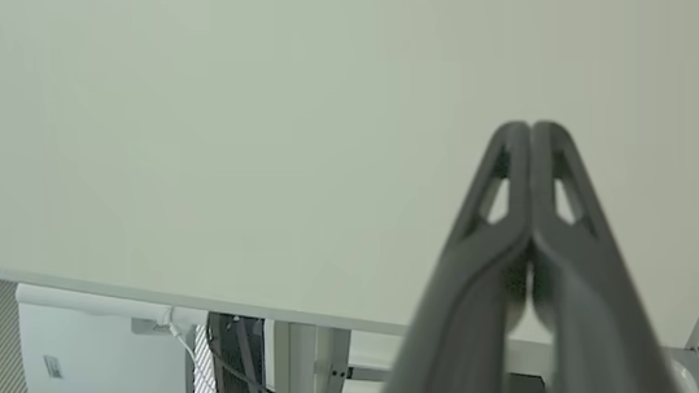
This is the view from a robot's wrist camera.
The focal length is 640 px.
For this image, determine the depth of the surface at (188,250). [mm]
Around 1012 millimetres.

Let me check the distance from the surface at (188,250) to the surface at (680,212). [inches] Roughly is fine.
It comes to 27 inches.

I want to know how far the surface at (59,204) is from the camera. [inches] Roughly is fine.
I'd estimate 39 inches.

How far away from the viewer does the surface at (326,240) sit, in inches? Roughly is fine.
38 inches.

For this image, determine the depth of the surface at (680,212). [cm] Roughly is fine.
Depth: 81 centimetres.

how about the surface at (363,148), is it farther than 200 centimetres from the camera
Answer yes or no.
No.

